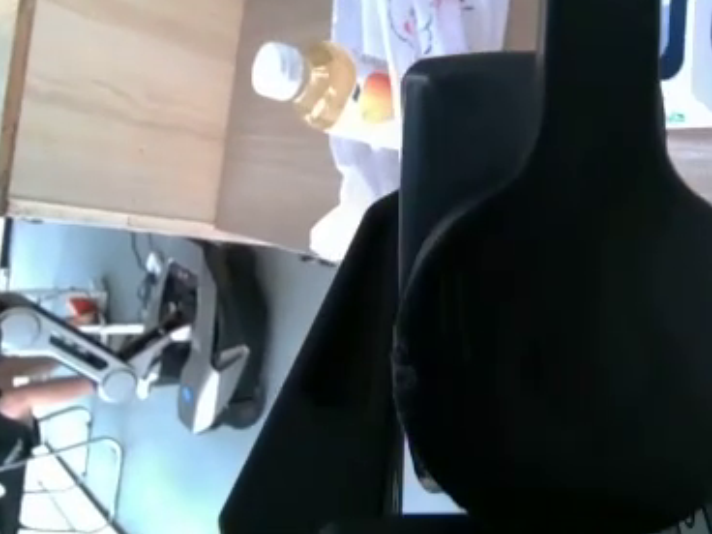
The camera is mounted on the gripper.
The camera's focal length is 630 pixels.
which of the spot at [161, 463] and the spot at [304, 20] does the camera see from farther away spot at [161, 463]
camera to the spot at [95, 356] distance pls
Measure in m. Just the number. 1.93
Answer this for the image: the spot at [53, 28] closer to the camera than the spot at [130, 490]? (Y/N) Y.
